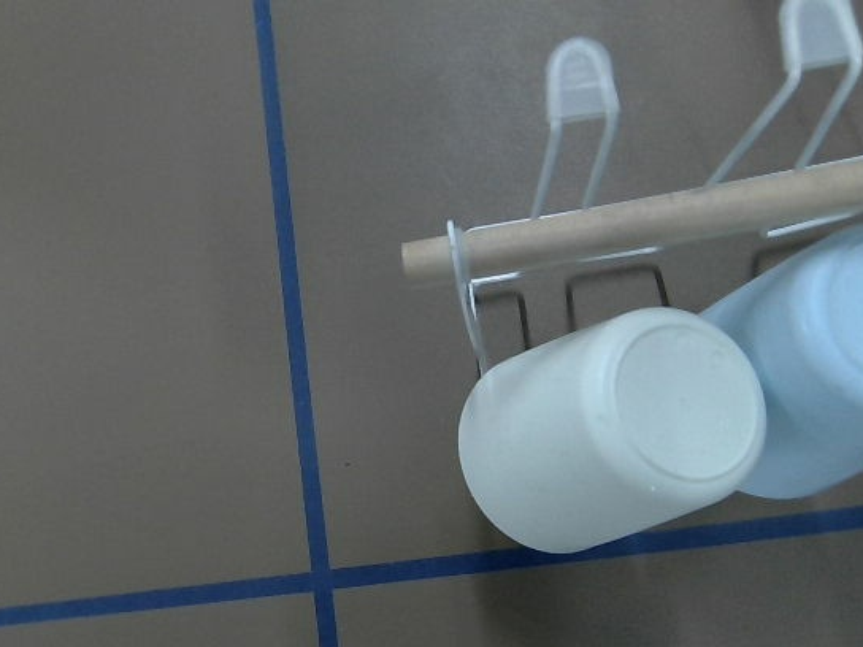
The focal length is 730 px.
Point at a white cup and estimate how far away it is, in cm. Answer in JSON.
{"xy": [621, 427], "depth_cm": 19.5}
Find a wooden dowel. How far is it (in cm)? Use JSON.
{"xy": [793, 197], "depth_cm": 18.4}
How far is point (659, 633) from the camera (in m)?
0.34
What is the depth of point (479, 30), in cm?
39.4
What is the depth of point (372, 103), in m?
0.40
